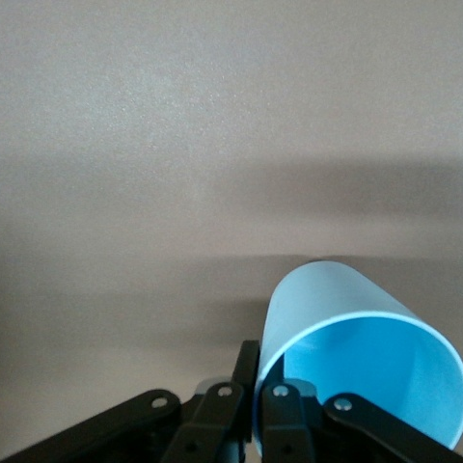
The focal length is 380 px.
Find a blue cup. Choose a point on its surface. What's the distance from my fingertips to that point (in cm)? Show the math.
Where the fingertips would meet: pixel (262, 377), depth: about 16.4 cm
Blue cup: pixel (360, 352), depth: about 20.2 cm
Ahead = object depth - fingertip depth = 20.2 - 16.4 = 3.8 cm
Right of the fingertips: about 5.1 cm
Down from the fingertips: about 0.1 cm
Straight-line distance = sqrt(ahead^2 + right^2 + down^2) = sqrt(3.8^2 + 5.1^2 + 0.1^2) = 6.4 cm
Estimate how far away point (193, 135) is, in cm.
20.0
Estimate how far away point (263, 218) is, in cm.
21.0
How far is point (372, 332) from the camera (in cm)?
20.2
